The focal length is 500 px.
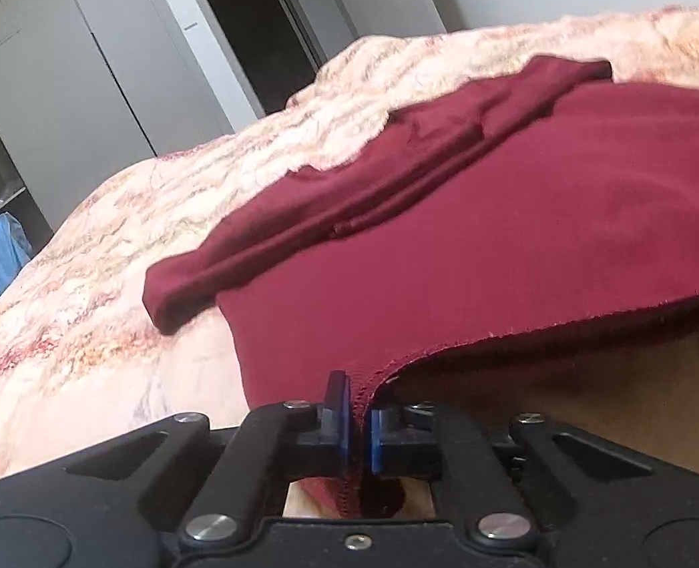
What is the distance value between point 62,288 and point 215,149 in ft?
2.70

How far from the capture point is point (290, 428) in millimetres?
107

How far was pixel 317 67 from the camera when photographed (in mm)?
4272

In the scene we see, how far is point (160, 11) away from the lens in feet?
8.24

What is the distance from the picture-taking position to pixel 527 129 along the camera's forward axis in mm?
382

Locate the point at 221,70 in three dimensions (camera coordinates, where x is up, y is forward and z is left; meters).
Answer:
(1.282, 2.760, 0.777)

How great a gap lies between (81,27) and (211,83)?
36.17 inches

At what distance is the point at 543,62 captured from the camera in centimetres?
49.7

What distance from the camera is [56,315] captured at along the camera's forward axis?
0.63 m

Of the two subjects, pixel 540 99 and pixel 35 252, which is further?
pixel 35 252

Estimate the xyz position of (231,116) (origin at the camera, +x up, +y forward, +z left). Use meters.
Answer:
(1.012, 2.867, 0.719)

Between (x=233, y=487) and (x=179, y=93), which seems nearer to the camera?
(x=233, y=487)

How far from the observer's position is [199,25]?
2626 mm

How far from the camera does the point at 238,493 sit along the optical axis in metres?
0.07

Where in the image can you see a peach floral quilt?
(73, 284)

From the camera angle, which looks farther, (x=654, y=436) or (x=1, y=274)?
(x=1, y=274)

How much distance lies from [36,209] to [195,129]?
1.19 m

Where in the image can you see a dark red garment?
(520, 203)

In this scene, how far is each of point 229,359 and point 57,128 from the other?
117.24 inches
